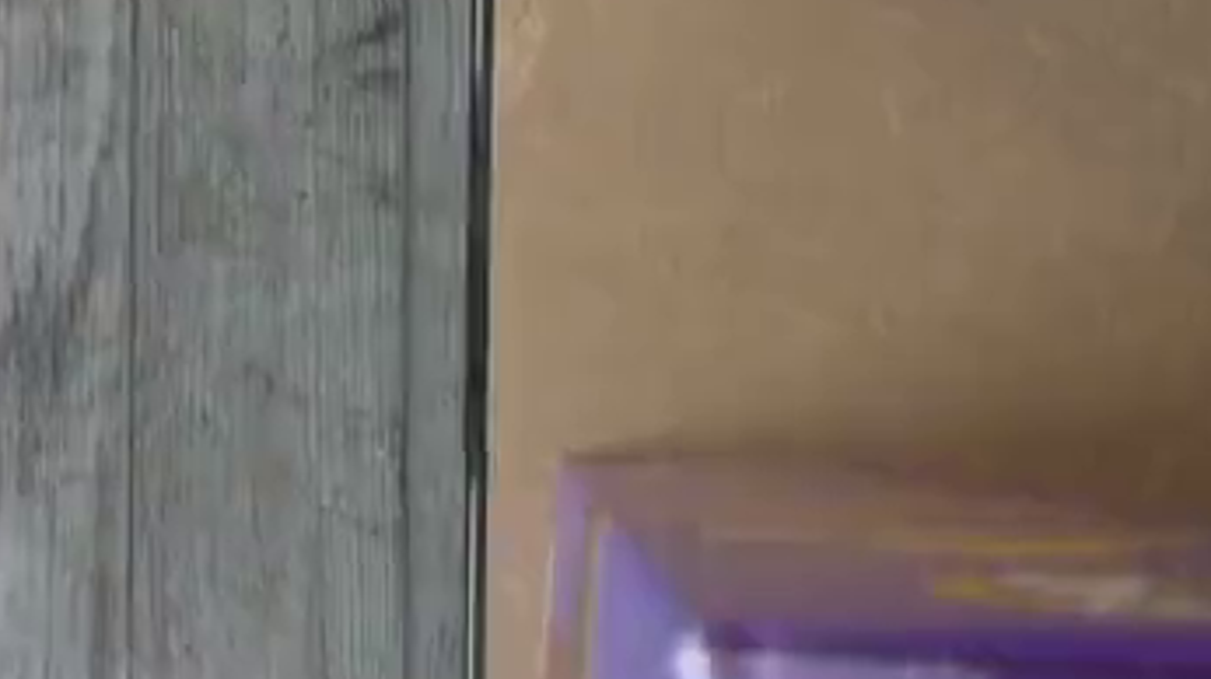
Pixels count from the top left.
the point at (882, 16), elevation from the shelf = 0.0 centimetres
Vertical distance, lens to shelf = 29.3 centimetres
